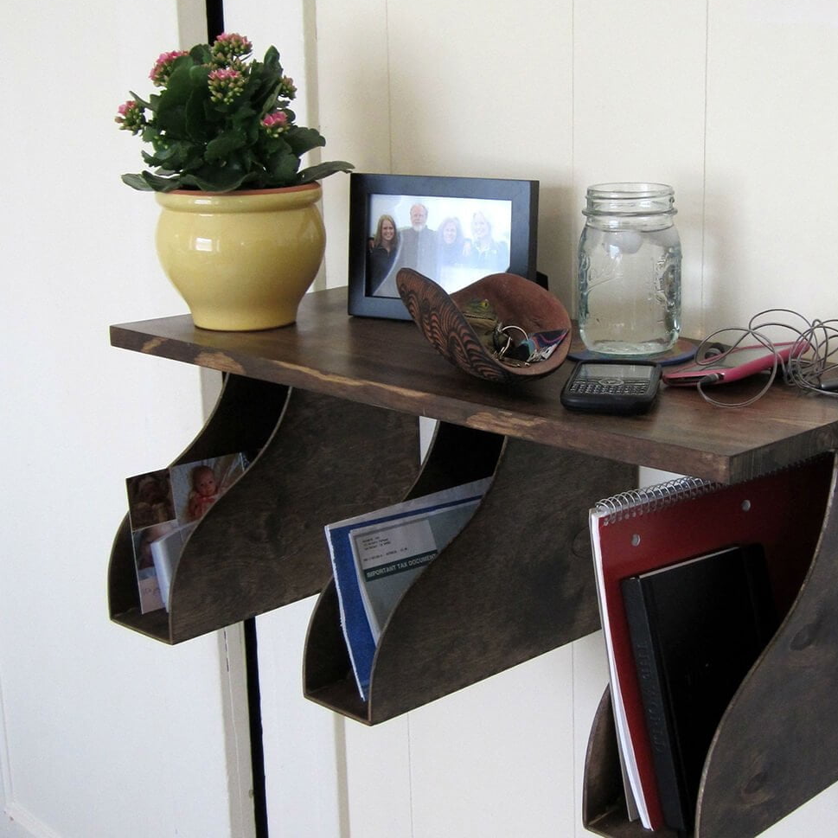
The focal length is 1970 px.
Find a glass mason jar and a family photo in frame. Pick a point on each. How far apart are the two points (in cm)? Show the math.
Glass mason jar: pixel (629, 270), depth ~ 169.1 cm
Family photo in frame: pixel (436, 235), depth ~ 184.1 cm
Gap across the image ~ 17.8 cm
Depth gap = 184.1 - 169.1 = 15.0 cm
Total distance = sqrt(gap across the image**2 + depth gap**2) = sqrt(17.8**2 + 15.0**2) = 23.3 cm
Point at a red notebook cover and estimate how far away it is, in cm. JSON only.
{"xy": [683, 538], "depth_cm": 158.3}
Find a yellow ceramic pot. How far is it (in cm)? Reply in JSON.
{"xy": [242, 253], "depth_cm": 178.2}
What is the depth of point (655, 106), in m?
1.76
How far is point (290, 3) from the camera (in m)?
2.04
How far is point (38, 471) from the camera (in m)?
2.63
